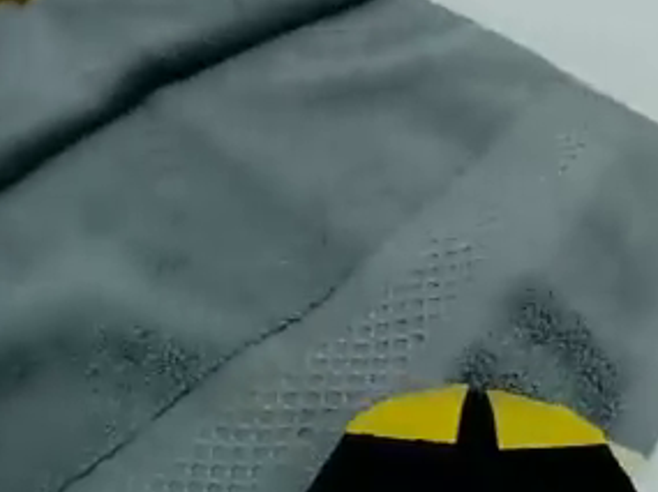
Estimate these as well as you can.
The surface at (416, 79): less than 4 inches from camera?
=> no
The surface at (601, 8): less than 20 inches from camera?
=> yes
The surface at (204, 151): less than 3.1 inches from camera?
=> no
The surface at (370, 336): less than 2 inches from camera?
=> no
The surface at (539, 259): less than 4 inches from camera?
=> no
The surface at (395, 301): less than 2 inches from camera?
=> no
